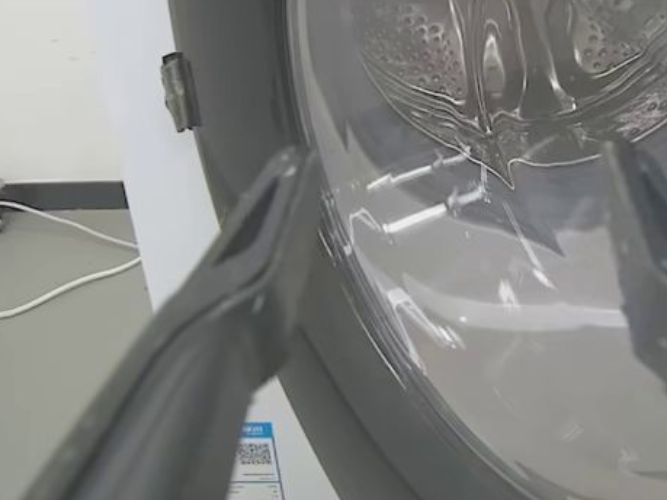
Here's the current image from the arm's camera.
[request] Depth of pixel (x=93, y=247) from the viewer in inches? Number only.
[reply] 46.8
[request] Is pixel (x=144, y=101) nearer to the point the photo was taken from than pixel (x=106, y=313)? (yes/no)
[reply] yes
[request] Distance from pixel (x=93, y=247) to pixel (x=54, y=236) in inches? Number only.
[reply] 3.4
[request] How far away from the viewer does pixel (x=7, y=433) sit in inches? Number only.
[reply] 35.0
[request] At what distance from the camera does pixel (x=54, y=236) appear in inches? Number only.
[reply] 48.5
